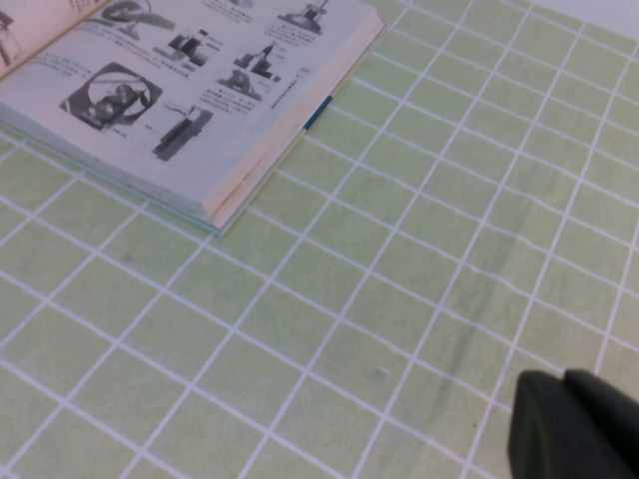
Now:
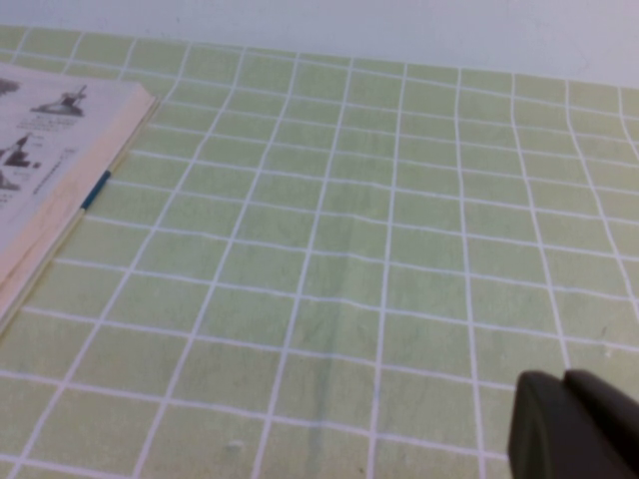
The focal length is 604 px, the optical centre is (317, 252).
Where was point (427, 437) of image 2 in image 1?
hidden
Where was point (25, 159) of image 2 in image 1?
[268, 69]
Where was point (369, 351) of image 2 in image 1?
[510, 331]
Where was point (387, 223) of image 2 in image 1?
[563, 214]
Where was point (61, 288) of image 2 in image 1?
[278, 198]
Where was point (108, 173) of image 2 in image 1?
[330, 97]
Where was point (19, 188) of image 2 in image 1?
[261, 98]
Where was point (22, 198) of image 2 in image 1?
[262, 109]
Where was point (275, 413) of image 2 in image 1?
[418, 357]
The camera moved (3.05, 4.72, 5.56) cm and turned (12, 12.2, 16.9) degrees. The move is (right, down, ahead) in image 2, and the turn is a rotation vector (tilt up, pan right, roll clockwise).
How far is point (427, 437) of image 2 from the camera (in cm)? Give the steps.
Same point in image 1: hidden, so can't triangulate
Estimated depth ≈ 26.7 cm
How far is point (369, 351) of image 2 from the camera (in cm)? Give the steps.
Same point in image 1: (510, 331)
Lens distortion: small
Without the rotation = (510, 331) rotated by (-12, -12.2, -16.9) degrees = (414, 415)
Disparity in y = 415 − 351 = 64 px
Pixels from centre = 415 − 252 = 163 px
Depth = (focal length × move down − pixels from centre × move ahead) / disparity = (604 × 4.72 − 163 × 5.56) / 64 = (2850.88 − 906.28) / 64 = 1944.6 / 64 = 30.4 cm
